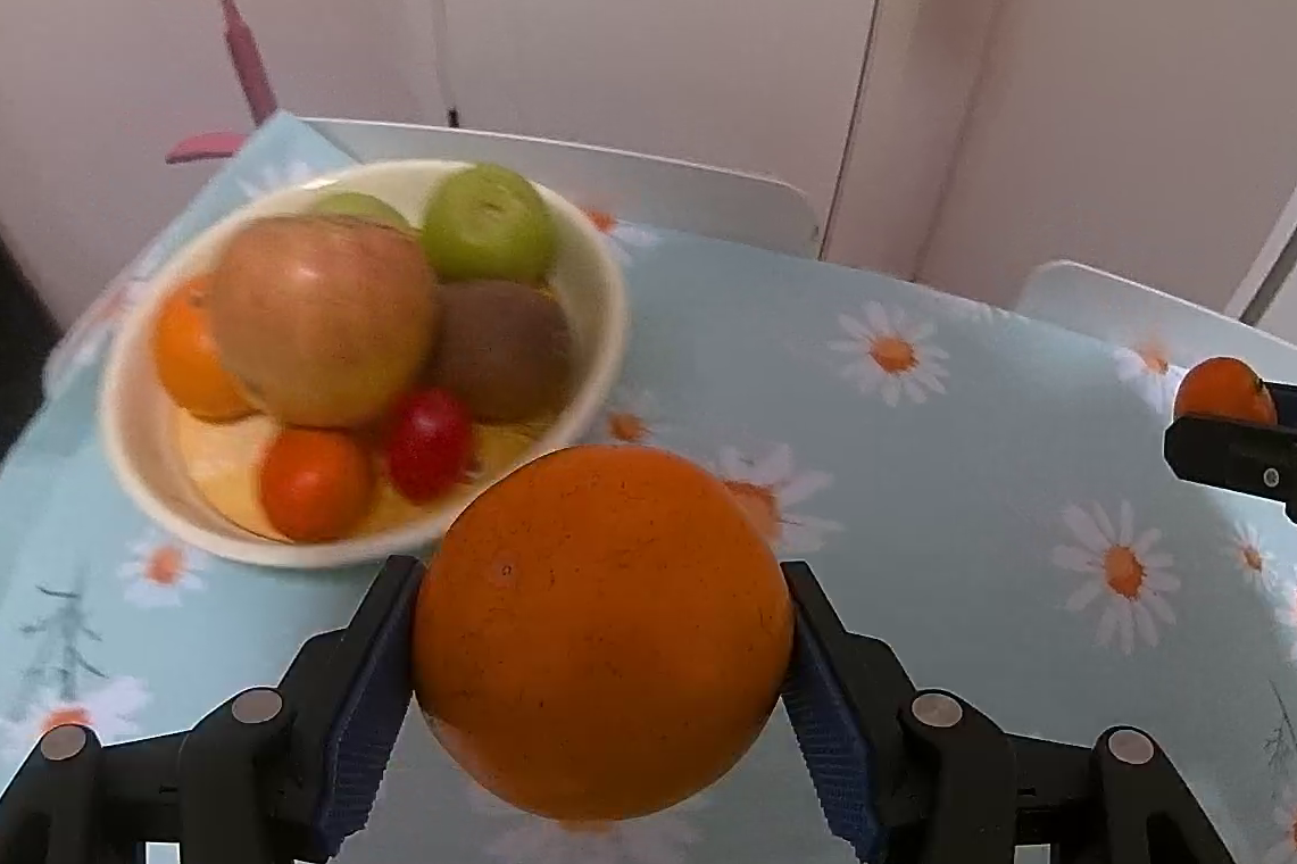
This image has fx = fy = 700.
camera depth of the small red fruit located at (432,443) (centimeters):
20.4
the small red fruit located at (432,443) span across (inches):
1.0
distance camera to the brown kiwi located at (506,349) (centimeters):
22.0
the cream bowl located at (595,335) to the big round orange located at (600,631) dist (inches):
6.3
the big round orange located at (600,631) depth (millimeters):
84
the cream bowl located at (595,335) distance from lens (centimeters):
23.5
